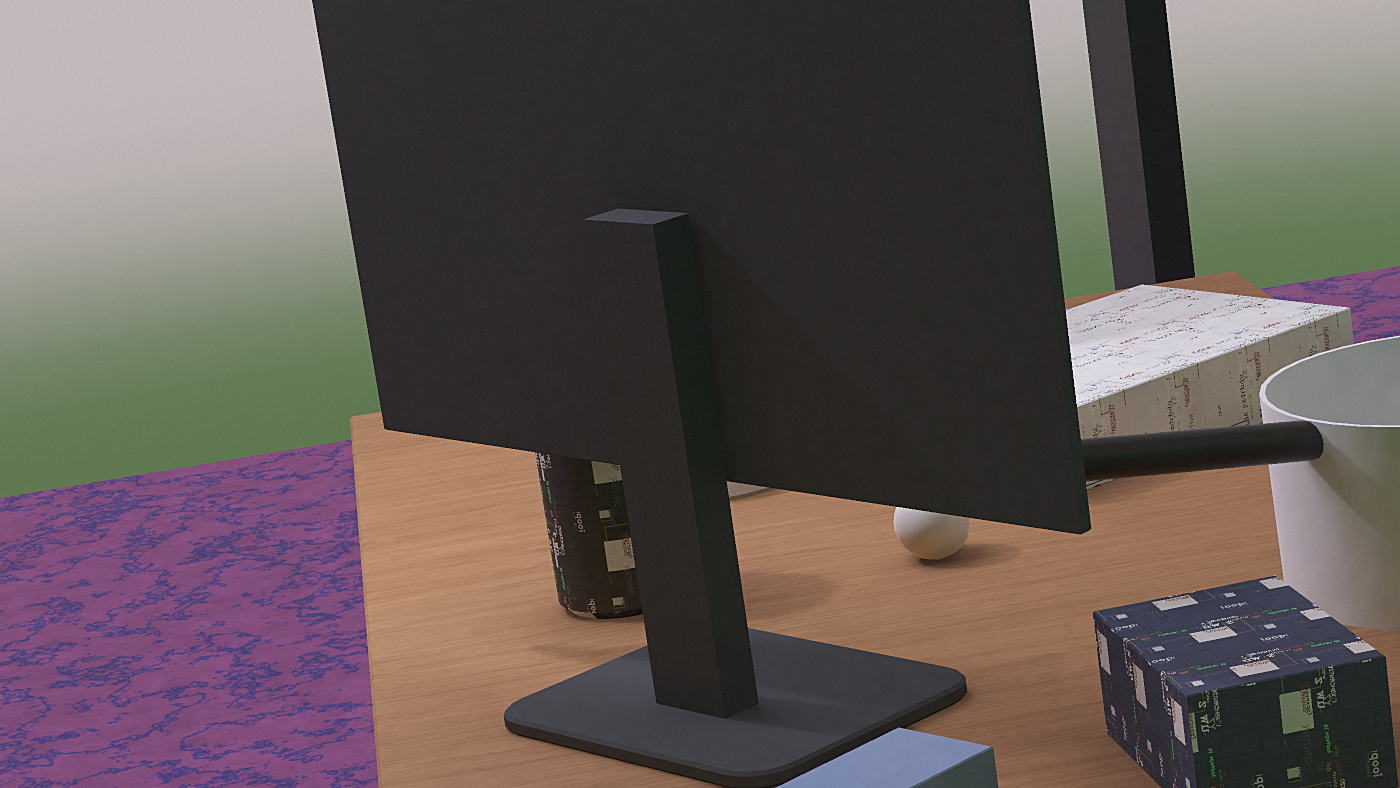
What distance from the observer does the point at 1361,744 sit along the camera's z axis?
158.6 cm

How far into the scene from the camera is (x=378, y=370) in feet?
6.52

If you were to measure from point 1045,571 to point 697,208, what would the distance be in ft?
1.26

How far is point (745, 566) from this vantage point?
82.31 inches

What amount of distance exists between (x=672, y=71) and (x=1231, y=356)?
0.62 meters

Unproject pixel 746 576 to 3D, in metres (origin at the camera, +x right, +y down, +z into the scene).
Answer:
(0.029, 0.112, 2.070)

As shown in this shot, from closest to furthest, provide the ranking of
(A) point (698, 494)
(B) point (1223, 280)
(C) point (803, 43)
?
(C) point (803, 43) → (A) point (698, 494) → (B) point (1223, 280)

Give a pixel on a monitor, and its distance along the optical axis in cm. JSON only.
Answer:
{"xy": [718, 307], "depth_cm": 174.8}

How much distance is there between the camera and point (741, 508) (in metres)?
2.22

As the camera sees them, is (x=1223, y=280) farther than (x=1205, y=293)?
Yes

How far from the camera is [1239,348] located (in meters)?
2.22

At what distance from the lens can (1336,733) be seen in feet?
5.19

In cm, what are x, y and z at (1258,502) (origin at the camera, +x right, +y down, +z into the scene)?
(34.3, 6.7, 206.9)

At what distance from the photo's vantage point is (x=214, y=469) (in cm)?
640.2

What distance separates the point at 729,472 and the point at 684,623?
0.09 m

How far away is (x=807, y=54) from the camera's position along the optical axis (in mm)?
1649

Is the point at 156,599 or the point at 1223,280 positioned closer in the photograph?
the point at 1223,280

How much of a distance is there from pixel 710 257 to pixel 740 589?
182mm
